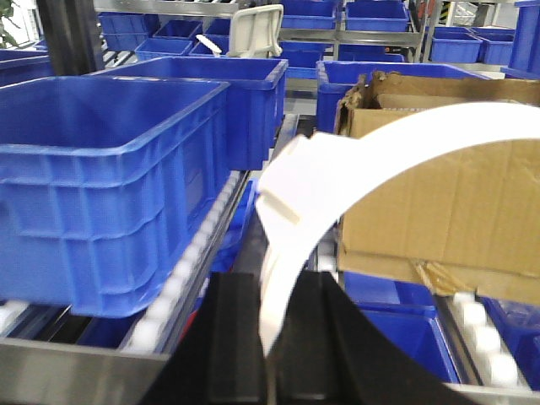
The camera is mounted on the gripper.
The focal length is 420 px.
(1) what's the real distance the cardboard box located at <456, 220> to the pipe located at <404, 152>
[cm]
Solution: 35.4 cm
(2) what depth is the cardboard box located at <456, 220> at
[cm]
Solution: 41.7 cm
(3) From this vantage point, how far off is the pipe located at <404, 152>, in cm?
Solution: 10.0 cm
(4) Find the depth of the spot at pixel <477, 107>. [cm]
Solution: 10.7 cm
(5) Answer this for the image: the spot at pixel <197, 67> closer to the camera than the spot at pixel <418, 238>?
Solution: no
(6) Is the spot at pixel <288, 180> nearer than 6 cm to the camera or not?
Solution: no
